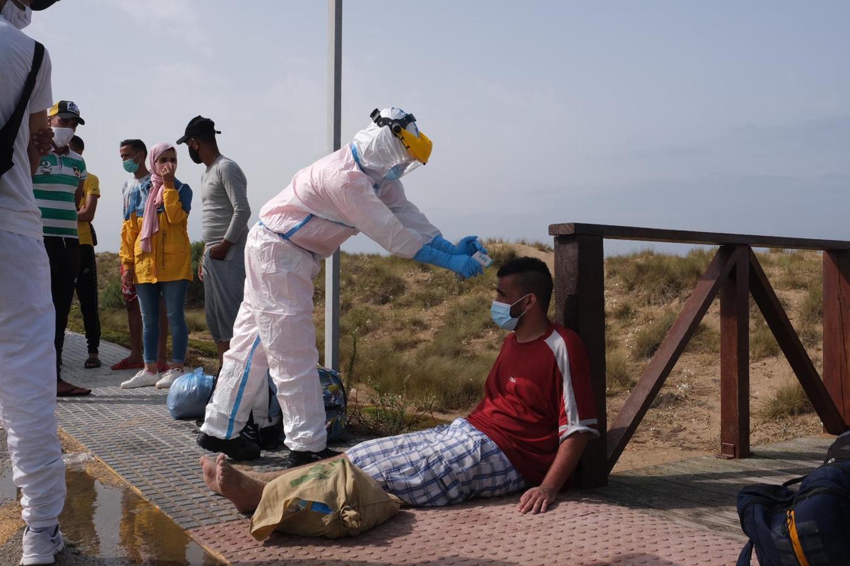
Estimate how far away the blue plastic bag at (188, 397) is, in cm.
484.4
